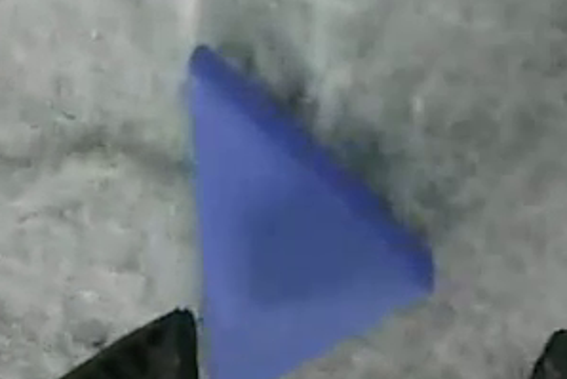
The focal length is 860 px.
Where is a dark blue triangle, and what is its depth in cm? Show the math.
Pixel: (288, 235)
Edge pixels: (199, 228), (393, 213)
Span in pixels = sqrt((393 - 199)^2 + (228 - 213)^2) = 195 px
Actual span: about 2.9 cm
Depth = focal length * actual span / span in pixels = 860 * 2.9 / 195 = 12.8 cm
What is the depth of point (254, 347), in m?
0.137
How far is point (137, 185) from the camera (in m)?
0.136
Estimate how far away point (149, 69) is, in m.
0.125
